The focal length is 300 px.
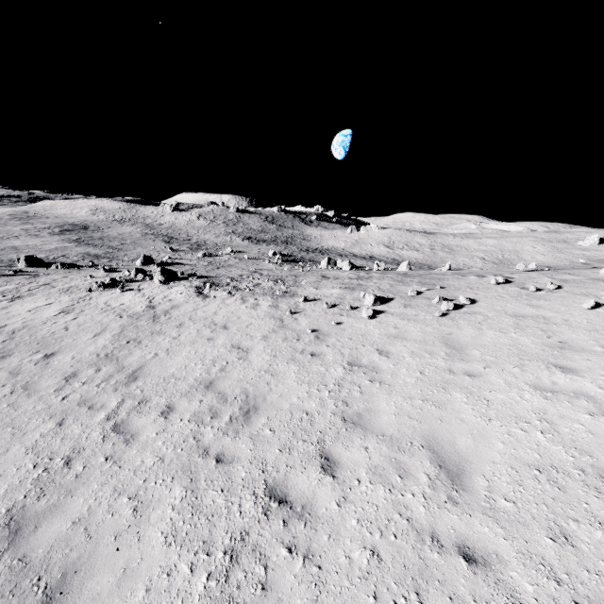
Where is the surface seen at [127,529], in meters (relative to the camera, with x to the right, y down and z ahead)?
(-2.67, 3.49, 4.63)

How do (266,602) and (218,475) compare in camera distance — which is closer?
(266,602)

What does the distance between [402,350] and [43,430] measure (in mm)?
9130

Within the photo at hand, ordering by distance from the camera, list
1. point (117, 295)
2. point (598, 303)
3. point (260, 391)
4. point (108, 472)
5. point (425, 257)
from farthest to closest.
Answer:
point (425, 257)
point (117, 295)
point (598, 303)
point (260, 391)
point (108, 472)

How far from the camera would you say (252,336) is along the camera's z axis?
36.0 ft

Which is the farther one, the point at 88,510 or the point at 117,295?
the point at 117,295

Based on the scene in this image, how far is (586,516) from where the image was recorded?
4.18 m

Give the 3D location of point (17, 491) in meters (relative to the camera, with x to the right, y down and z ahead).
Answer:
(-5.05, 3.36, 5.36)

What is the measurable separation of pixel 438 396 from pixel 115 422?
742cm

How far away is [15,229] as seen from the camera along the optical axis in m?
60.0

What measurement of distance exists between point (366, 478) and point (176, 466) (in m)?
3.51

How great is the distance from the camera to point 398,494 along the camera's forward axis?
4.78 m

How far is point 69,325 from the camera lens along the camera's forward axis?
13414 mm

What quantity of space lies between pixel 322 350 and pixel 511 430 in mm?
5031

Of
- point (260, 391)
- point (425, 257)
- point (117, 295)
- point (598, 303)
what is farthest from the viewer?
point (425, 257)

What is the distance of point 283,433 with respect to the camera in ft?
20.5

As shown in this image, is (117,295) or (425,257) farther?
(425,257)

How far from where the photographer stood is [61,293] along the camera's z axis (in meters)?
19.8

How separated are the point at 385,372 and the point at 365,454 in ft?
8.90

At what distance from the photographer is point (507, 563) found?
12.4 ft

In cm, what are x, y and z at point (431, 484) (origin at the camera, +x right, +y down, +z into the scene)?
(209, 294, 487)

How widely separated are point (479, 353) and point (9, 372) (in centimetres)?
1399

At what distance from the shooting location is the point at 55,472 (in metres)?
5.72
